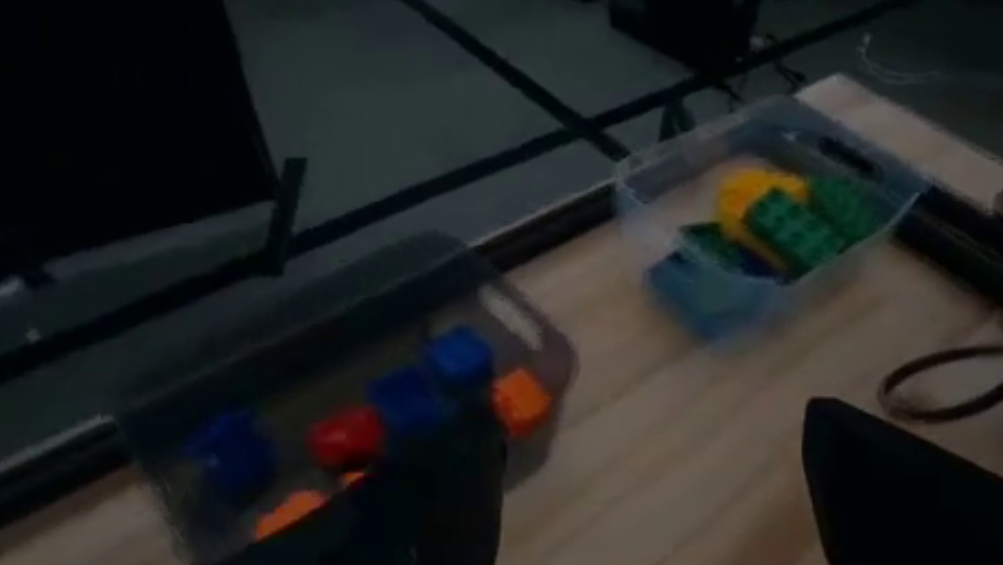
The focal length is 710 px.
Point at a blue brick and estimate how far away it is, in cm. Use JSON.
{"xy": [456, 351], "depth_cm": 42.7}
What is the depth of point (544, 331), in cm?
38.3
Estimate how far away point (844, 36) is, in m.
2.669
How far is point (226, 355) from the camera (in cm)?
37.1
